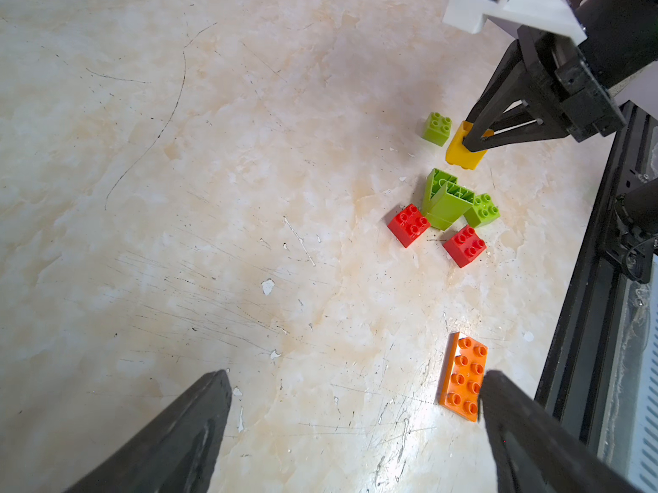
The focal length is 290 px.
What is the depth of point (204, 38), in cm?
37.3
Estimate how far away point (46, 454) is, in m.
0.18
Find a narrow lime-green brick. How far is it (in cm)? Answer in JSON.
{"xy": [484, 212], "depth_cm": 33.6}
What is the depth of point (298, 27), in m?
0.43
